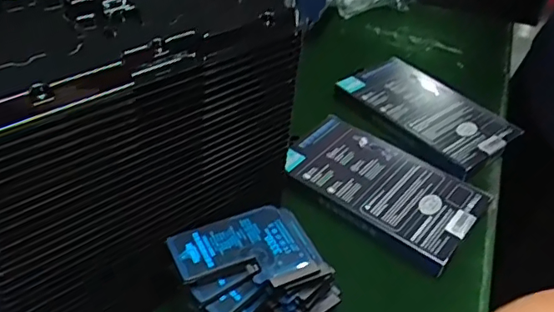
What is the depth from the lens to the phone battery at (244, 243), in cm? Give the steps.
Edge pixels: (180, 275), (306, 235)
True size across the view: about 8.1 cm
Size in the image = sqrt((306 - 180)^2 + (275 - 235)^2) = 132 px
Focal length: about 550 px
Distance from the camera = focal length * true size / size in the image = 550 * 8.1 / 132 = 33.8 cm
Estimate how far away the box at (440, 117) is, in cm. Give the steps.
Edge pixels: (350, 74), (495, 157)
True size across the view: about 16.4 cm
Size in the image = sqrt((495 - 350)^2 + (157 - 74)^2) = 167 px
Distance from the camera = focal length * true size / size in the image = 550 * 16.4 / 167 = 54.0 cm
